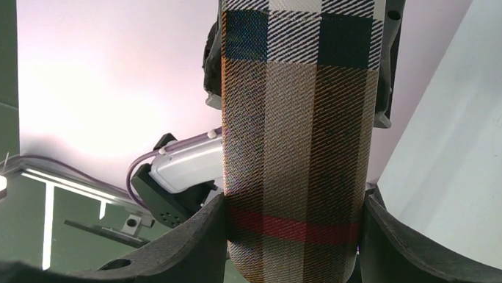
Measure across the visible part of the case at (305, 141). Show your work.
True size ~ 5.4 cm
Edge pixels: (223, 139), (370, 143)
Size in the image = sqrt((370 - 223)**2 + (143 - 139)**2) = 147 px
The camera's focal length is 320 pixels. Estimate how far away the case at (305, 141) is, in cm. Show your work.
Distance from the camera = focal length * true size / size in the image = 320 * 5.4 / 147 = 11.8 cm
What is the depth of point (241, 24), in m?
0.102
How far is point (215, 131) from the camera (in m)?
0.398
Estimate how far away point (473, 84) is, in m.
0.500
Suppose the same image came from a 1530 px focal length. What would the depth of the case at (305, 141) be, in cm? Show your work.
Distance from the camera = focal length * true size / size in the image = 1530 * 5.4 / 147 = 56.2 cm
